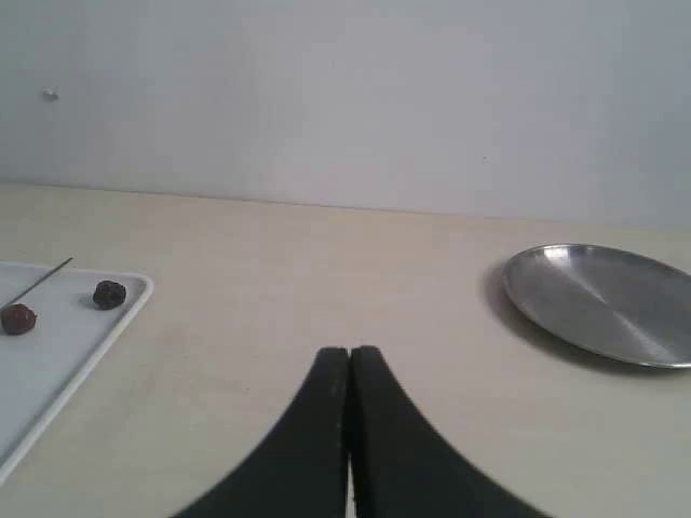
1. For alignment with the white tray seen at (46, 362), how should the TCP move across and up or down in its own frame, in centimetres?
left by 22.7 cm / down by 16.0 cm
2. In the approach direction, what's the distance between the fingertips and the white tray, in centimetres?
25.6 cm
